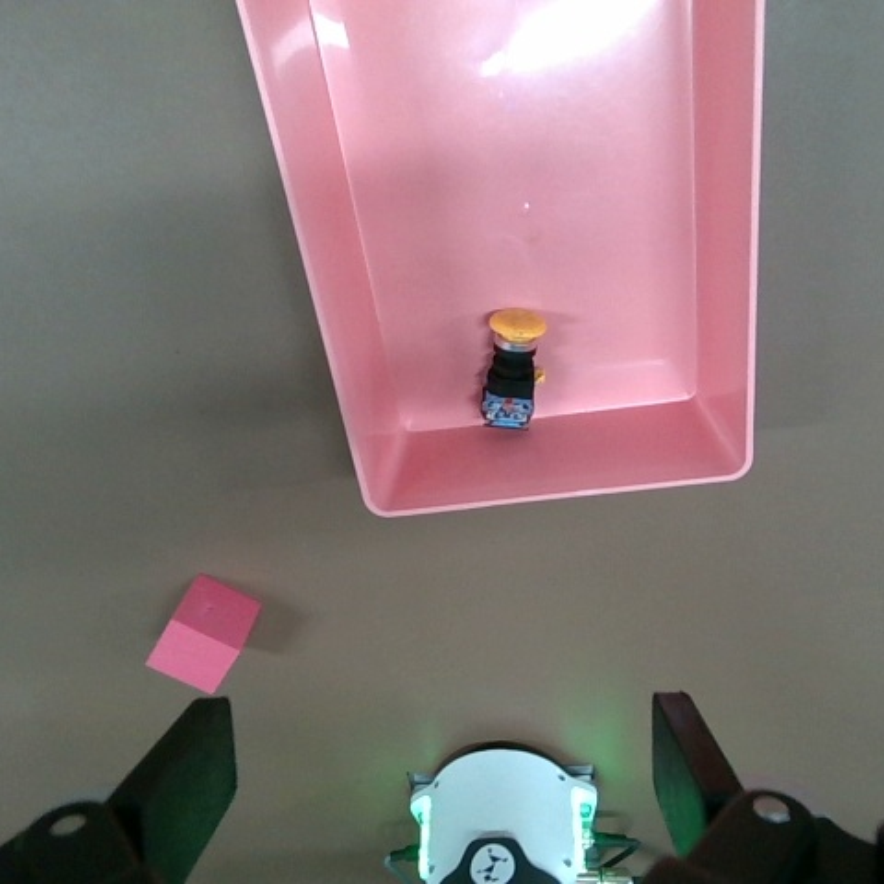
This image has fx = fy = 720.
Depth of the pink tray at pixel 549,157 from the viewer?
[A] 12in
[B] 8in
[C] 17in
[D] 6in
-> C
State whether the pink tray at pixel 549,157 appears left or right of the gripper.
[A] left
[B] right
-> B
